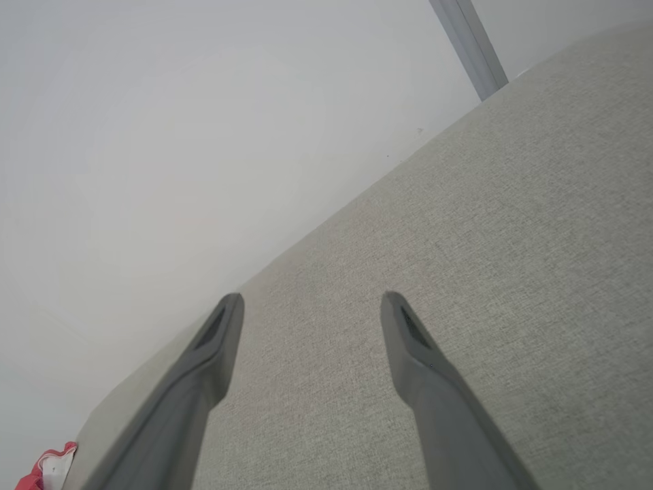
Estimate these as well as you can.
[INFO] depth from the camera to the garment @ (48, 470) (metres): 0.50
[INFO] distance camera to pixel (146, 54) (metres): 0.48
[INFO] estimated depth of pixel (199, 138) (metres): 0.55
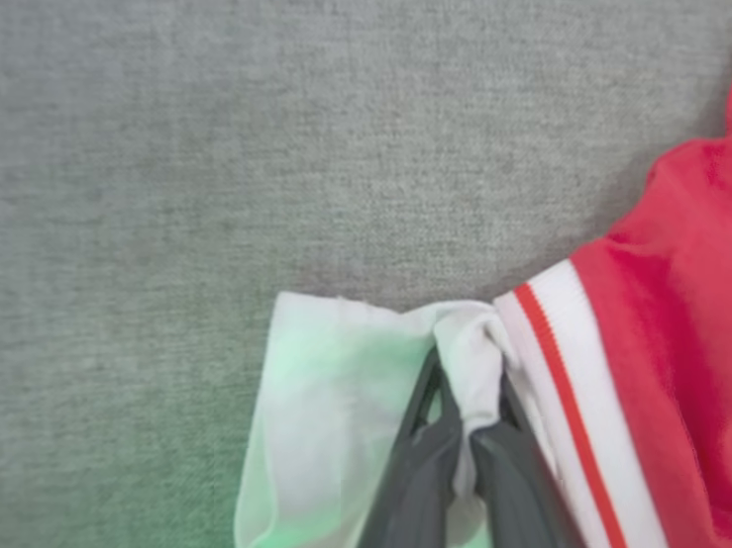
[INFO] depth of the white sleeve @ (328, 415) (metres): 0.09
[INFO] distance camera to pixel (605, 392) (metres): 0.09
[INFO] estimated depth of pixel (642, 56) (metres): 0.11
